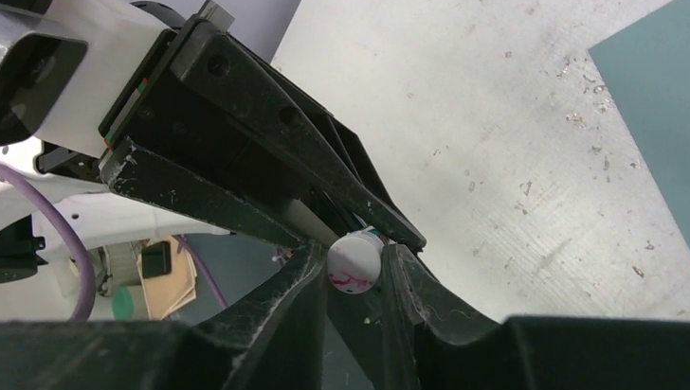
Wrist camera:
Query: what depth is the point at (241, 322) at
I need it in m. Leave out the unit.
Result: 0.075
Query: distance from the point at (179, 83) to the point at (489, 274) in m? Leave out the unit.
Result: 0.375
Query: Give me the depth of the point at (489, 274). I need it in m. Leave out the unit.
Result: 0.434
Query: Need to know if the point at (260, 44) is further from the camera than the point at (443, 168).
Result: Yes.
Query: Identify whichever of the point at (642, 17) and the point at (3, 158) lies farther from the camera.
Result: point at (642, 17)
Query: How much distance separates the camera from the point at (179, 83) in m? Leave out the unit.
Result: 0.156
